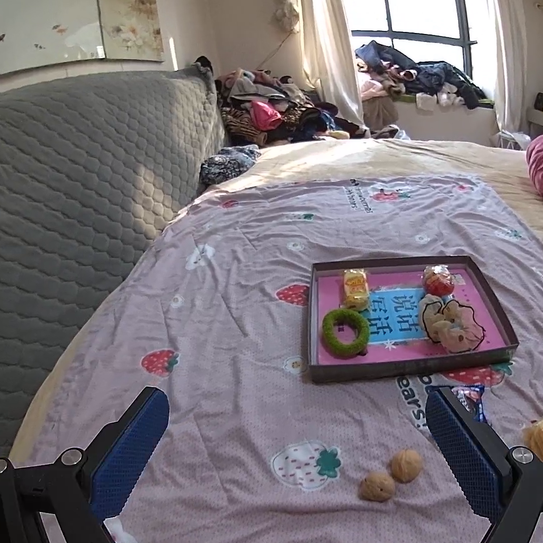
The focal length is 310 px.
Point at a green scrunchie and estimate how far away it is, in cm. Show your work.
Location: (342, 315)
Endpoints: (322, 332), (369, 332)
Apparent size = 369 - 322 = 47 px
True size ≈ 6.7 cm
Depth = focal length × true size / apparent size = 310 × 6.7 / 47 = 44.2 cm
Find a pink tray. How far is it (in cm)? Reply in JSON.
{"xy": [400, 349], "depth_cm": 42.2}
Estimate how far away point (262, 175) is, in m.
1.160
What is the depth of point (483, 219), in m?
0.668
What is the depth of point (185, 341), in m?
0.475
